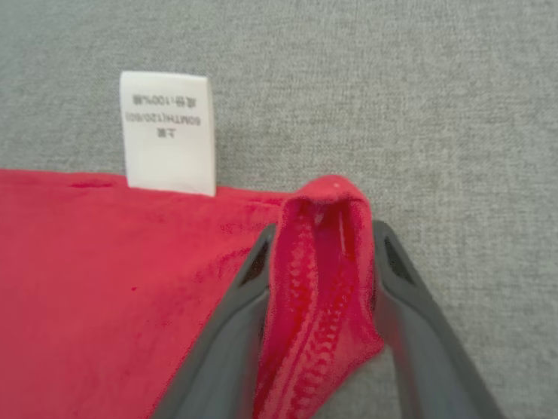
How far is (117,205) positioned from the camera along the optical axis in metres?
0.12

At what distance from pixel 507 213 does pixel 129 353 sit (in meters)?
0.11

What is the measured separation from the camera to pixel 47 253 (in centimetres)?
12.4

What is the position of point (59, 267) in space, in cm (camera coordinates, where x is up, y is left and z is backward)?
(-1.8, 6.8, -12.1)

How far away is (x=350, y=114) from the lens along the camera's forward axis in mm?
119

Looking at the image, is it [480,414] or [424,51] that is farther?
[424,51]

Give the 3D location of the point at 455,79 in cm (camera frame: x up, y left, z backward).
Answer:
(4.3, -5.8, -11.6)

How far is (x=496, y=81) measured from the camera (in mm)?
112

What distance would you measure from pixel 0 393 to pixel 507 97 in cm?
17.0

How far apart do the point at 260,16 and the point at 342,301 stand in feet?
0.40

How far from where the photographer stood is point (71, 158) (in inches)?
5.48

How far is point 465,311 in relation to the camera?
0.282 feet

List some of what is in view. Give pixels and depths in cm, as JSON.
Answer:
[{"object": "label", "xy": [169, 131], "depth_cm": 11.0}]

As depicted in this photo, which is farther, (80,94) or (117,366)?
(80,94)

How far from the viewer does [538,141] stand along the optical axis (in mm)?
99

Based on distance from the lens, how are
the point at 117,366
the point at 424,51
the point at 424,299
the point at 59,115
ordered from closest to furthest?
the point at 424,299 < the point at 117,366 < the point at 424,51 < the point at 59,115

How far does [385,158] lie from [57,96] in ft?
0.45

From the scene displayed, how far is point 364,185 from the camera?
107mm
